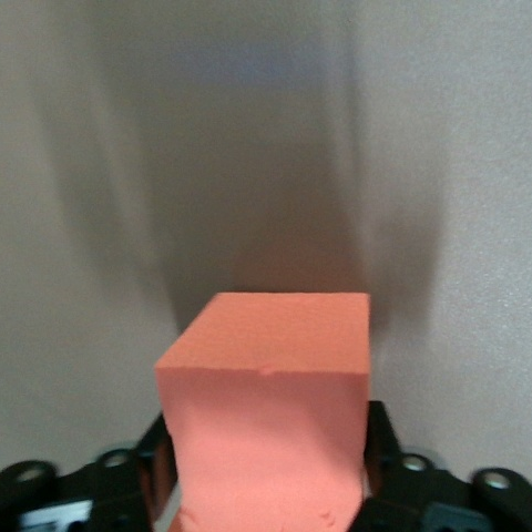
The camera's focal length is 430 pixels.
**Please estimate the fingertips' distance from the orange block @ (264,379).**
6.3 cm in a straight line.

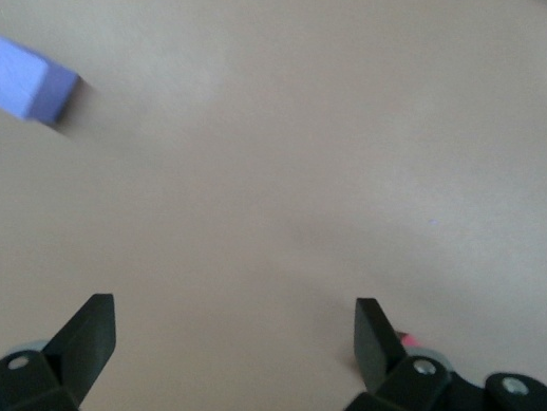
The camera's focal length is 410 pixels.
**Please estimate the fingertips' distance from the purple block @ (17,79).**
35.6 cm in a straight line.

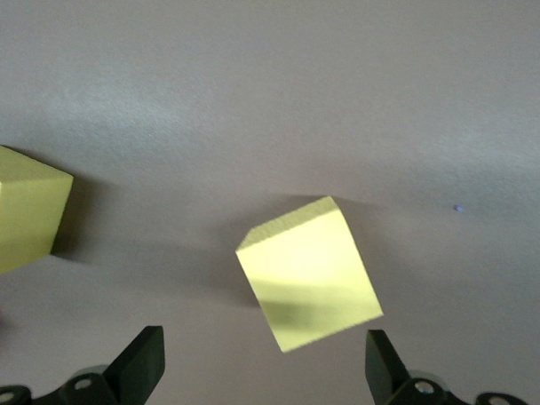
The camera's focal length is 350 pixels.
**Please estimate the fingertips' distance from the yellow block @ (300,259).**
4.7 cm in a straight line.

